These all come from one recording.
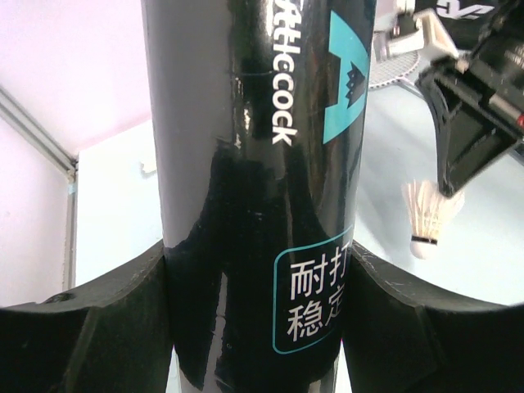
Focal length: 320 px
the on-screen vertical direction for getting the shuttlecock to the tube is up
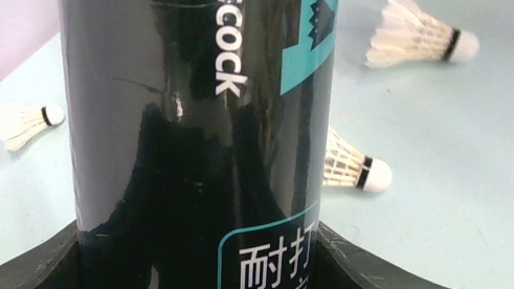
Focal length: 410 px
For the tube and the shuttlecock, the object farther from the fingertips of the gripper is the shuttlecock.
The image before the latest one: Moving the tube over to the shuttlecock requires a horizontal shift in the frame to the right.
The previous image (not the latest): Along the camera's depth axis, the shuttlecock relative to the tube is farther.
